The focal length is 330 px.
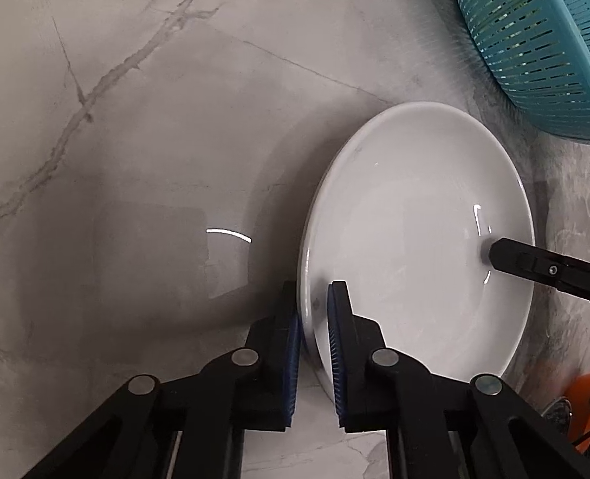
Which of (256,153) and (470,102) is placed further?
(470,102)

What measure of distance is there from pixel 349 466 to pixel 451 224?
0.16 metres

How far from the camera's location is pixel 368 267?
0.485ft

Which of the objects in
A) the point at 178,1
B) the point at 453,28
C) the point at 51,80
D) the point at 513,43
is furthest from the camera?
the point at 453,28

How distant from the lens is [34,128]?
104 mm

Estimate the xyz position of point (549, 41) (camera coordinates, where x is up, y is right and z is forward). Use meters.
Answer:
(0.113, 0.148, 0.127)

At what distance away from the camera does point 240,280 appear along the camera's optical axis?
14.1 centimetres

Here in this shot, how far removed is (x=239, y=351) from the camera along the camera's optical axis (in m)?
0.08

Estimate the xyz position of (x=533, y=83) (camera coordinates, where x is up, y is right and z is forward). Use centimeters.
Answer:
(10.5, 16.4, 16.8)

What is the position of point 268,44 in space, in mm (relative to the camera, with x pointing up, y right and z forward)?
(95, -14, 144)

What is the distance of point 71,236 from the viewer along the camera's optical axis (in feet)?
0.37

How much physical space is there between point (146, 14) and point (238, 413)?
16.4 cm

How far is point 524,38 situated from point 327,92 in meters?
0.14

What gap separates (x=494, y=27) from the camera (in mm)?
164

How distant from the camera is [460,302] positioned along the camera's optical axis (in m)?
0.17

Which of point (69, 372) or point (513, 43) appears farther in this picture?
point (513, 43)

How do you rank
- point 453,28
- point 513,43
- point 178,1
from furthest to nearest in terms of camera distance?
1. point 453,28
2. point 513,43
3. point 178,1

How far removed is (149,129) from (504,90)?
0.25 meters

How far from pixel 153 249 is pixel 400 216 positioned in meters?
0.11

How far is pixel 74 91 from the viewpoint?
0.11 meters

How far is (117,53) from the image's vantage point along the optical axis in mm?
117

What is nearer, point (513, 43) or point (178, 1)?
point (178, 1)

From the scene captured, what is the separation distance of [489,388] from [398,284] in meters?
0.09
